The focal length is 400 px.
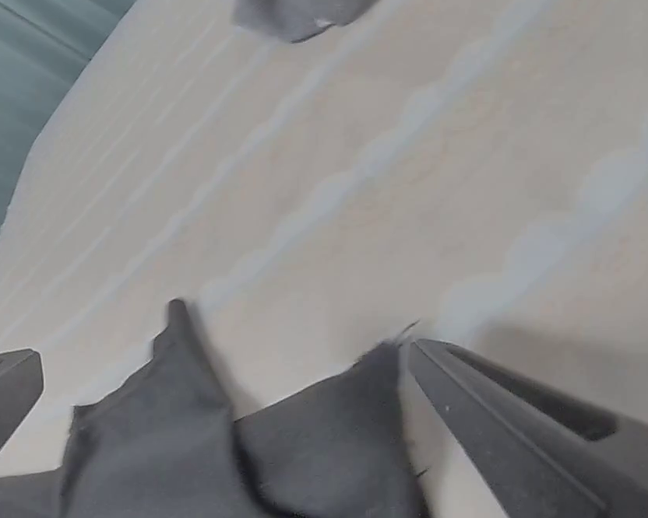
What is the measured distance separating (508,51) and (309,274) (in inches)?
4.90

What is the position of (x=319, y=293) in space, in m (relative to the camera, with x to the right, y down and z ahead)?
(-0.002, 0.015, 0.176)

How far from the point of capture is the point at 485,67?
154 mm

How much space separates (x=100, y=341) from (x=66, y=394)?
62 millimetres

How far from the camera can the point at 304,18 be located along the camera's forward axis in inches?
9.07

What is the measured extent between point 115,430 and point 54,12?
1.457m

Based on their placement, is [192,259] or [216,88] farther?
[216,88]

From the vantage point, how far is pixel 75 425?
0.245m

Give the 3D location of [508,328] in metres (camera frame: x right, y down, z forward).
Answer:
(0.057, 0.023, 0.126)

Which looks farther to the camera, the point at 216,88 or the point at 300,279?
the point at 216,88

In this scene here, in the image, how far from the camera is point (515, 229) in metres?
0.133

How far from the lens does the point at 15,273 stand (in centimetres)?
57.2

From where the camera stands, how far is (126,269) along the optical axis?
29.9 cm

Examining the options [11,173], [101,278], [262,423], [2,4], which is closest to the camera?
[262,423]

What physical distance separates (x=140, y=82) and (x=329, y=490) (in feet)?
1.716

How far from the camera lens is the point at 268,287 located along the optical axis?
195 mm

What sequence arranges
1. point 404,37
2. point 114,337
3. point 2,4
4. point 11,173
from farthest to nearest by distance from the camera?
point 11,173 → point 2,4 → point 114,337 → point 404,37

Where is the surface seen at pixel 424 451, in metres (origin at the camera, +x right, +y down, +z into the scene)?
(0.033, 0.061, 0.131)

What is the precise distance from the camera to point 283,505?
146mm

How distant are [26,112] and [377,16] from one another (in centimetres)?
171.8

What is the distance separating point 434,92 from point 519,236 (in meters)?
0.074

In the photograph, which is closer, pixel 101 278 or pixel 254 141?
pixel 254 141

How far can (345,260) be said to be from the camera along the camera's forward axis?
173 mm
